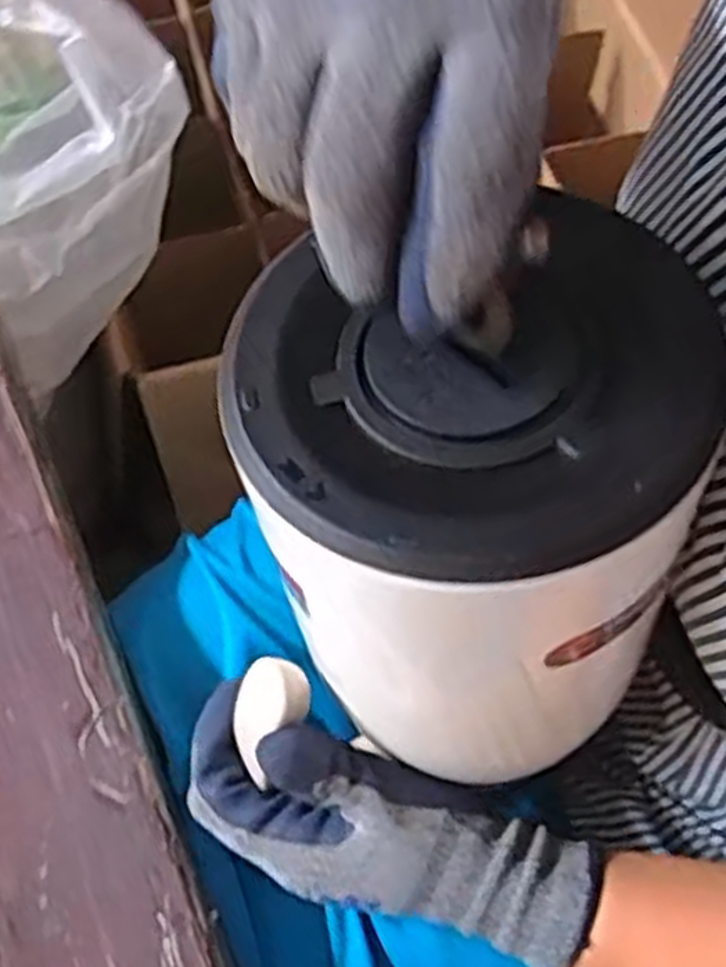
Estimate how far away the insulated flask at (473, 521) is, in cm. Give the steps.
Endpoints: (539, 192), (535, 775)
Actual size: about 19.0 cm
Apparent size = sqrt((539 - 535)^2 + (775 - 192)^2) = 583 px
Focal length: about 1010 px
Depth = focal length * actual size / apparent size = 1010 * 19.0 / 583 = 32.9 cm
